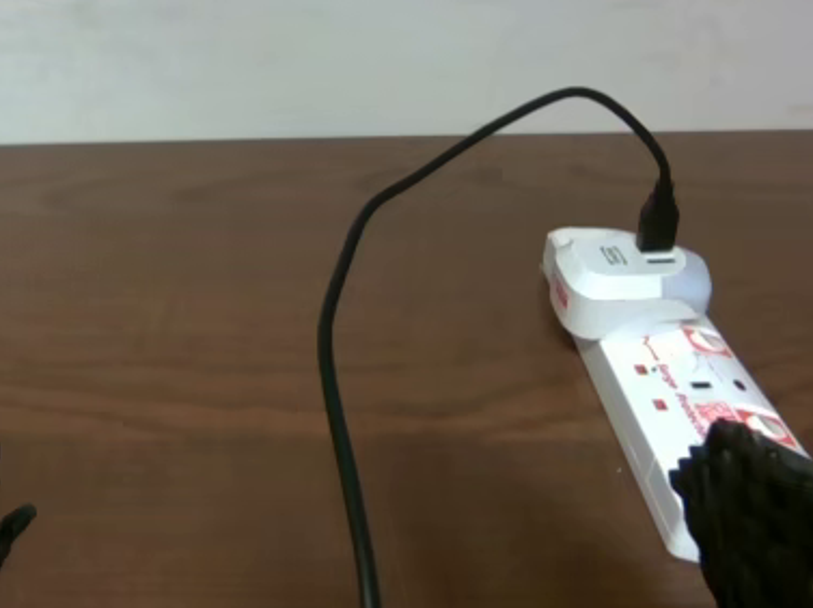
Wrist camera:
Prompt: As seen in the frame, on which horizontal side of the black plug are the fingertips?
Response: left

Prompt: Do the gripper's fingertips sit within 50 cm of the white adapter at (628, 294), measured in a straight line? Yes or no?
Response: yes

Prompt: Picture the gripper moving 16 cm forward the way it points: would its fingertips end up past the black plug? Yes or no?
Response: no

